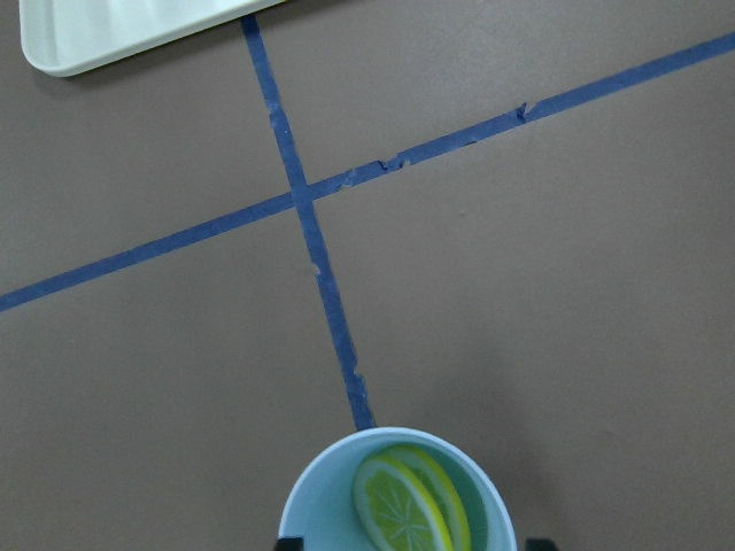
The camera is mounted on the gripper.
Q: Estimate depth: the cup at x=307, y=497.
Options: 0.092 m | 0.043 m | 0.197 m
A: 0.197 m
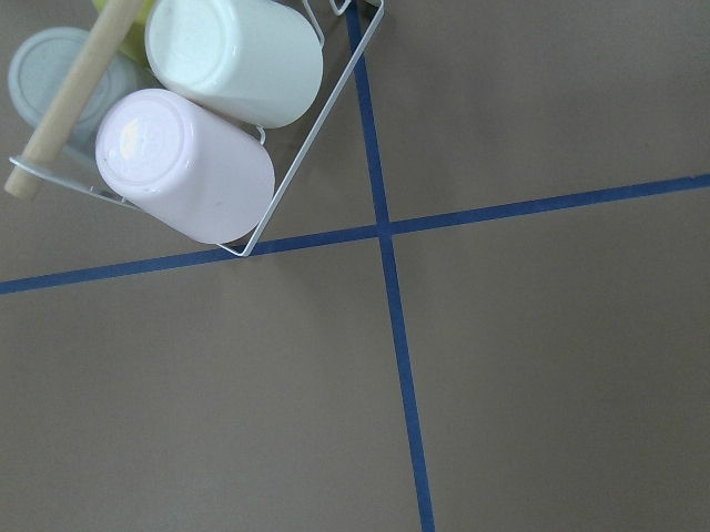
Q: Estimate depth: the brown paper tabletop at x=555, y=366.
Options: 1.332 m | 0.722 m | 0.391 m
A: 0.391 m
